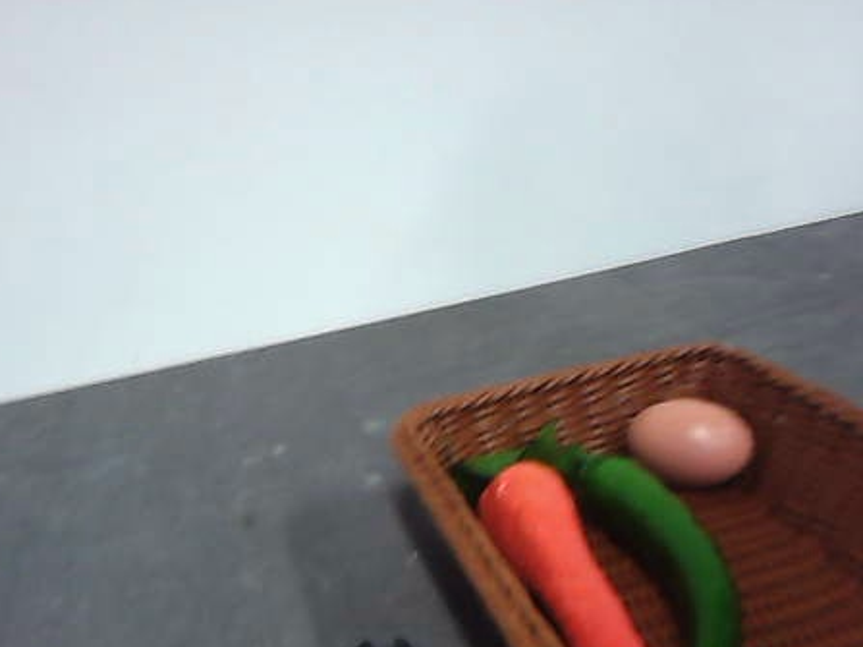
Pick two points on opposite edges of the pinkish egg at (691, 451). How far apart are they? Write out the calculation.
True size ≈ 4.4 cm
Edge pixels: (691, 398), (691, 485)
Apparent size = 485 − 398 = 87 px
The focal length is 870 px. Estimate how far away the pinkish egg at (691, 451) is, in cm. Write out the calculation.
Depth = focal length × true size / apparent size = 870 × 4.4 / 87 = 44.0 cm
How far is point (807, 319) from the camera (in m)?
0.649
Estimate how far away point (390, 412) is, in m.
0.609
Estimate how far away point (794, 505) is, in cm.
40.7
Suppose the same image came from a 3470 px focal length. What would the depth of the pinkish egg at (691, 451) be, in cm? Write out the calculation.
Depth = focal length × true size / apparent size = 3470 × 4.4 / 87 = 175.5 cm
